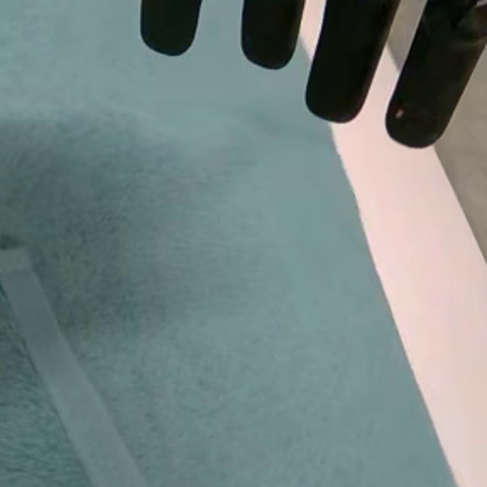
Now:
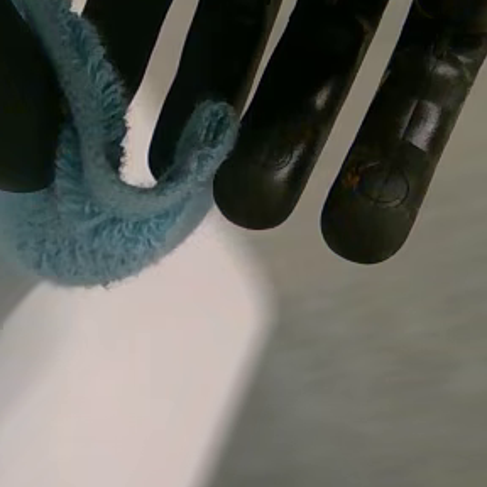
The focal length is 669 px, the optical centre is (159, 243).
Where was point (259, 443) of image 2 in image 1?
out of view
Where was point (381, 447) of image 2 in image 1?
out of view
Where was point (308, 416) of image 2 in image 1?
out of view
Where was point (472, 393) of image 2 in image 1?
out of view
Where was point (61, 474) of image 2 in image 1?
out of view
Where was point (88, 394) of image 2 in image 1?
out of view
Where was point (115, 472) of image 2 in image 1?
out of view
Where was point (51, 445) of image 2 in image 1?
out of view
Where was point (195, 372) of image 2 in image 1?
out of view
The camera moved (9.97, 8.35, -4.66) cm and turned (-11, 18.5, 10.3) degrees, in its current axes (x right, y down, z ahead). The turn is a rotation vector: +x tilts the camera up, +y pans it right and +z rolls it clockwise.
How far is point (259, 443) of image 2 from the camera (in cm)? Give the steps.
Same point in image 1: out of view, so can't triangulate
Depth by eye ≈ 85.7 cm
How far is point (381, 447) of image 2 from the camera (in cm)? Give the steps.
Same point in image 1: out of view, so can't triangulate
Depth by eye ≈ 79.8 cm
